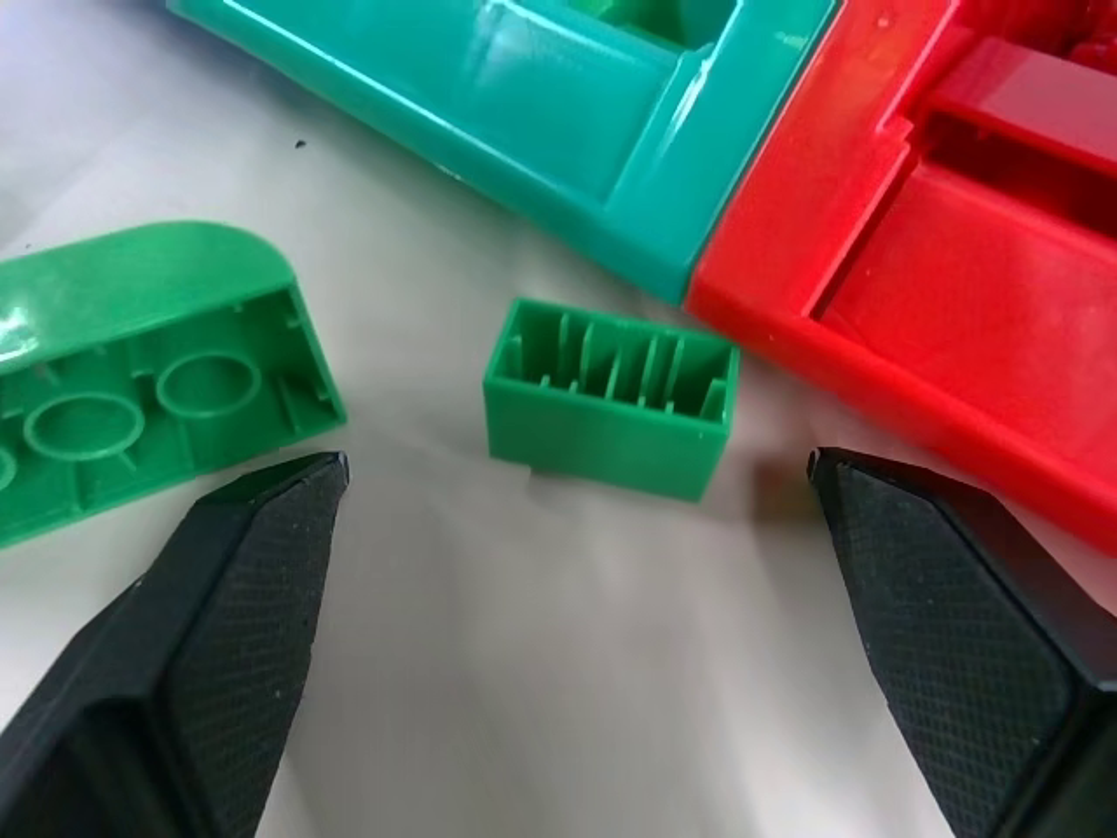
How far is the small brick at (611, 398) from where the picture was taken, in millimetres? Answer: 92 mm.
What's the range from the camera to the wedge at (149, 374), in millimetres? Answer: 88 mm.
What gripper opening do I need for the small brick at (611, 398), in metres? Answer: 0.03 m.
